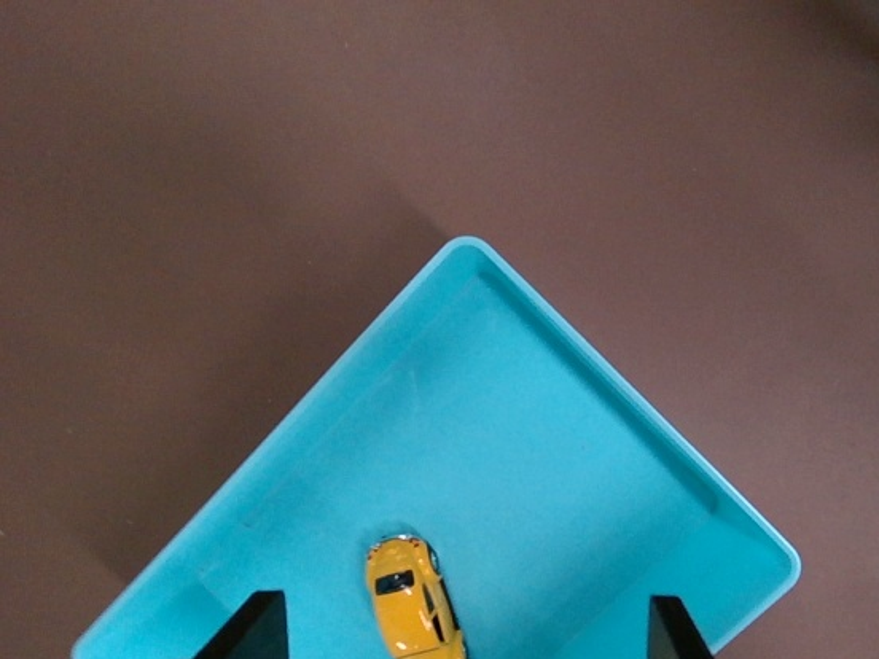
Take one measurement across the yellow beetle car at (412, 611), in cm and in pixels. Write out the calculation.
Real size ≈ 4.7 cm
Opposite edges: (378, 623), (447, 600)
Size in the image = √((447 - 378)² + (623 - 600)²) = 73 px
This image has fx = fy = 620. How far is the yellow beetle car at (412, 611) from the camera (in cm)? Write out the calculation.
Distance from the camera = focal length · real size / size in the image = 620 · 4.7 / 73 = 39.9 cm
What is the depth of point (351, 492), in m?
0.417
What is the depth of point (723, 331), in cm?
39.3
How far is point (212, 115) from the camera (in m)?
0.383
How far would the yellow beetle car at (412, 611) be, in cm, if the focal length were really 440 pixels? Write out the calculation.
Distance from the camera = focal length · real size / size in the image = 440 · 4.7 / 73 = 28.3 cm
